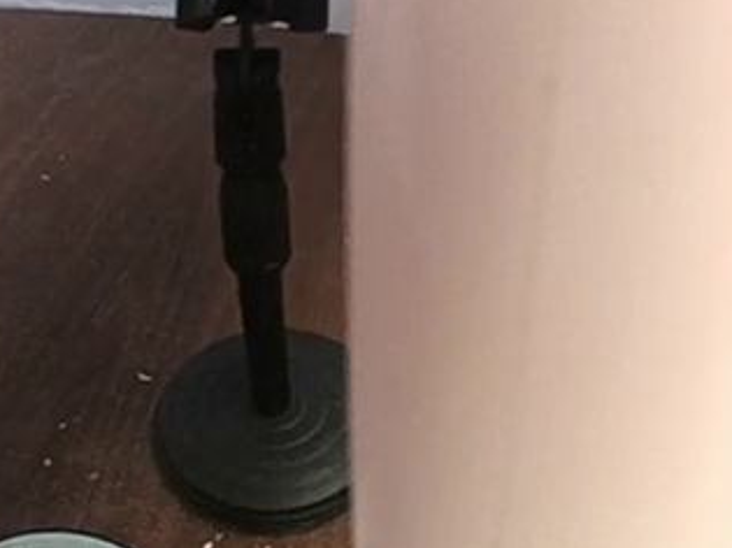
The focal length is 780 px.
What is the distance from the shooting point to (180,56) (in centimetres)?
62.4

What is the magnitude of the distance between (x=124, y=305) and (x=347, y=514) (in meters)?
0.17

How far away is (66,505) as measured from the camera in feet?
1.08

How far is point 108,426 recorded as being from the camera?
1.183 feet

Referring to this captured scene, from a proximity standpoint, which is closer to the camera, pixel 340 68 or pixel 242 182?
pixel 242 182

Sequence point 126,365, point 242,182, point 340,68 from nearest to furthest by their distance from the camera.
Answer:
point 242,182 → point 126,365 → point 340,68

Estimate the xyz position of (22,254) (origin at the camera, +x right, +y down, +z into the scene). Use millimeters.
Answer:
(-210, -10, 447)

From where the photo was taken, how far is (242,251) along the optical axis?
0.27m

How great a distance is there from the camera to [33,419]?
36.1 cm

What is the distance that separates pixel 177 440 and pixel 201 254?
0.14 m

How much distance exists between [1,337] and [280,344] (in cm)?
18.4

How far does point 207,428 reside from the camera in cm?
34.1

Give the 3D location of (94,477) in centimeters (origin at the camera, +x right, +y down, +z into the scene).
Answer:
(-12.6, 9.4, 33.9)

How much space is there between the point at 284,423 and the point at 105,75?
1.267 feet

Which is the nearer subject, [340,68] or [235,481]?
[235,481]

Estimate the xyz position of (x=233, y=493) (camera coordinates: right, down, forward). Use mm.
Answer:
(-56, 93, 321)

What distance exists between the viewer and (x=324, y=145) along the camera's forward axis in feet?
1.75

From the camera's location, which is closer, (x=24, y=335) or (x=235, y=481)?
(x=235, y=481)

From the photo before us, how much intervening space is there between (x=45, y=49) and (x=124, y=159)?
0.21 m

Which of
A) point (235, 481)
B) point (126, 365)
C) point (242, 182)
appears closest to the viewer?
point (242, 182)

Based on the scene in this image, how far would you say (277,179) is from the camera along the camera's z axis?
0.875ft

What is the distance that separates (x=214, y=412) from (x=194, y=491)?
3.9cm

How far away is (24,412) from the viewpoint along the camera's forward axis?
364 mm
